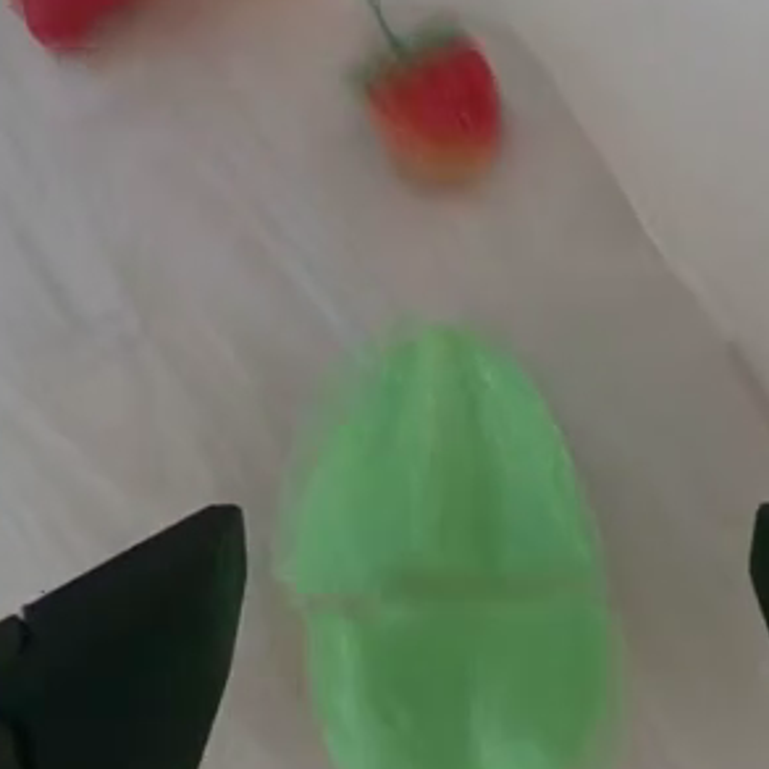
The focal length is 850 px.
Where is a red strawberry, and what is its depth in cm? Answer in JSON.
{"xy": [431, 87], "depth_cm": 15.5}
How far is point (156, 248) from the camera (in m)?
0.17
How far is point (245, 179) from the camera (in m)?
0.17
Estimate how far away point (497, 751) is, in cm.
11.5
